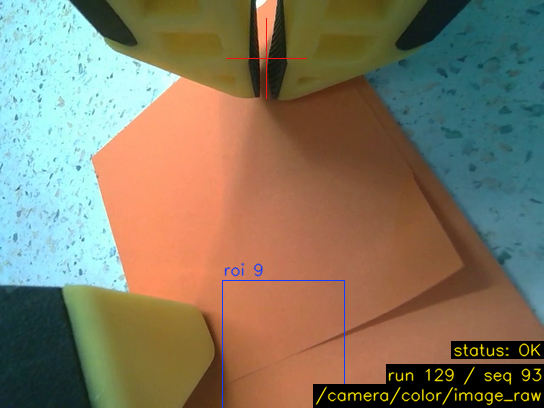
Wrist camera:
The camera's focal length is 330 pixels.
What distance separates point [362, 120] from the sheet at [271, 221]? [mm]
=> approx. 34 mm
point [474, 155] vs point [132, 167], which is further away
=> point [132, 167]
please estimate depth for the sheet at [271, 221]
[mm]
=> approx. 88 mm
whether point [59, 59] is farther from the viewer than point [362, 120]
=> yep
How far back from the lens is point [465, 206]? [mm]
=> approx. 69 mm
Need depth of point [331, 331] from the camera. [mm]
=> approx. 77 mm
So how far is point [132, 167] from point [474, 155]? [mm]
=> approx. 102 mm
